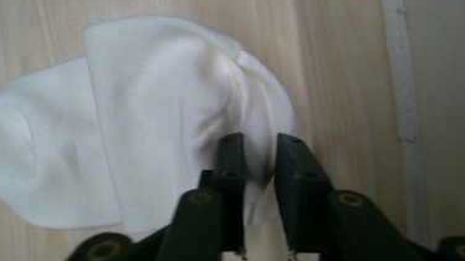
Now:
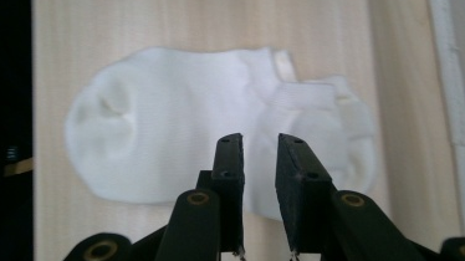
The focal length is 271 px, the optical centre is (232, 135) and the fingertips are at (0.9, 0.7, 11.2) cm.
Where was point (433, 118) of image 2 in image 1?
[376, 105]
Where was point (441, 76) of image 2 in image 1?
[387, 48]
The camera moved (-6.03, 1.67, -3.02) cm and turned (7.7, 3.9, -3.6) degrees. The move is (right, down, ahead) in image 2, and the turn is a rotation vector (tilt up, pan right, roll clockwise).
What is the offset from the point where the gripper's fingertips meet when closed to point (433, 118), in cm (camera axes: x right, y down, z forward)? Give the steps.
In image 1: (376, 105)
Lens distortion: small
Corrected for the turn = (376, 105) rotated by (-7.7, -3.9, 3.6) degrees = (353, 150)
Disparity in x = 353 − 433 = -80 px
Pixels from centre = 353 − 232 = 121 px
Depth = (focal length × move right − pixels from centre × move ahead) ÷ disparity = (271 × (-6.03) − 121 × (-3.02)) ÷ (-80) = (-1634.13 − (-365.42)) ÷ (-80) = -1268.71 ÷ (-80) = 15.9 cm
Right of the camera = (x − centre x) × depth ÷ focal length = (433 − 232) × 15.9 ÷ 271 = 11.8 cm
Down from the camera = (y − centre y) × depth ÷ focal length = (118 − 135) × 15.9 ÷ 271 = -1.0 cm
Offset = (right, down, depth) − fingertips = (11.8, -1.0, 15.9) − (0.9, 0.7, 11.2) = (10.9, -1.7, 4.7) cm
Between the fingers? no
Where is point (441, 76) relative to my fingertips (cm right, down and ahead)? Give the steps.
In image 1: (387, 48)
Lens distortion: small
Corrected for the turn = (387, 48) rotated by (-7.7, -3.9, 3.6) degrees = (363, 98)
Disparity in x = 363 − 441 = -78 px
Pixels from centre = 363 − 232 = 131 px
Depth = (focal length × move right − pixels from centre × move ahead) ÷ disparity = (271 × (-6.03) − 131 × (-3.02)) ÷ (-78) = (-1634.13 − (-395.62)) ÷ (-78) = -1238.51 ÷ (-78) = 15.9 cm
Right of the camera ≈ 12.5 cm
Down from the camera ≈ -3.5 cm
Offset = (right, down, depth) − fingertips = (12.5, -3.5, 15.9) − (0.9, 0.7, 11.2) = (11.6, -4.2, 4.7) cm
Between the fingers? no
